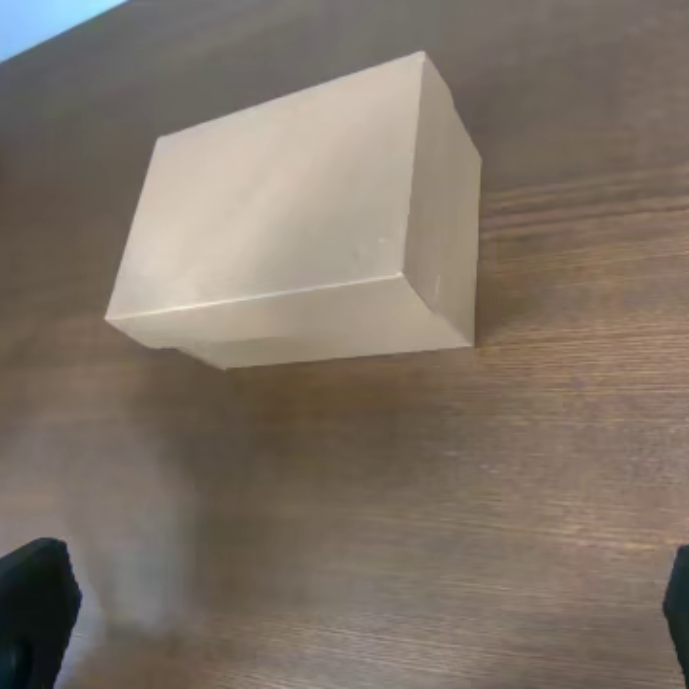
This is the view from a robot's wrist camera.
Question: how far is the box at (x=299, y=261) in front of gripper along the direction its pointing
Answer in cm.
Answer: 22.6

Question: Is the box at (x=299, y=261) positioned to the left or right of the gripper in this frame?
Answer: left

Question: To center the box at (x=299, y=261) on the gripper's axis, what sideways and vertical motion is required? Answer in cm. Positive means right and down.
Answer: -3.8, 2.1

